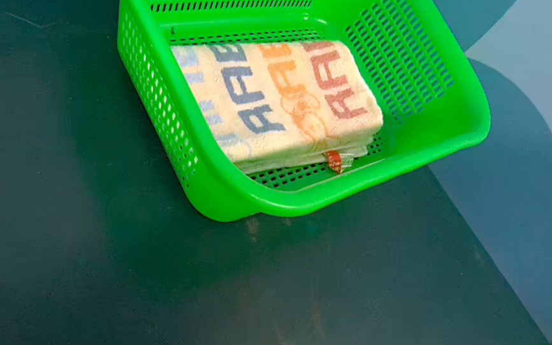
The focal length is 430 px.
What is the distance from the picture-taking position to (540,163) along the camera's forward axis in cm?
59.1

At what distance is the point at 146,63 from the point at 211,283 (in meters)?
0.169

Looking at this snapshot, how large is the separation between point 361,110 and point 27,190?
35.5cm

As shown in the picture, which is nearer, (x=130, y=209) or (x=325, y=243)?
(x=130, y=209)

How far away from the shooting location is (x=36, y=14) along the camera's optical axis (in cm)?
35.5

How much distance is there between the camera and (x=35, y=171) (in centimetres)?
29.1

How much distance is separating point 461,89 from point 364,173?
0.690 ft

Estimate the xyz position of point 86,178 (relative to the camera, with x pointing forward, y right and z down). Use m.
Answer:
(0.313, -0.149, 0.005)

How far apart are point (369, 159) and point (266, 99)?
15.4 cm

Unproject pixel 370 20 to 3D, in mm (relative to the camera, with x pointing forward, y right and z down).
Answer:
(562, 100, -159)

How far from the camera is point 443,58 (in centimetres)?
52.1

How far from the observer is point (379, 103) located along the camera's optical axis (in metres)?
0.568

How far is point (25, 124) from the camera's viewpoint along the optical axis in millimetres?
303

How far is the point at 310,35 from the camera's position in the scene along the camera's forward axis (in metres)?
0.560

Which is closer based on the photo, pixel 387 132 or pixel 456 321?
pixel 456 321

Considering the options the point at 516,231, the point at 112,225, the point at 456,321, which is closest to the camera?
the point at 112,225

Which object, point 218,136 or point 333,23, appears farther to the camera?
point 333,23

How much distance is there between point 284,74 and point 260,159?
107 millimetres

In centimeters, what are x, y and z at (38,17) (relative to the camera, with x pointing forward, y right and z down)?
(35.5, -20.5, -12.4)

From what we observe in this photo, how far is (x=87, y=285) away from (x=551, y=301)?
0.603 metres

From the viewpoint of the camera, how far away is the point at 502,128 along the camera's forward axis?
0.603m

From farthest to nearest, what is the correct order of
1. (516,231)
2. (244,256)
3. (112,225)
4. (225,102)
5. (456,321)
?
(516,231) > (456,321) > (225,102) > (244,256) > (112,225)

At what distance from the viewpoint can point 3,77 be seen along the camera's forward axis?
311mm
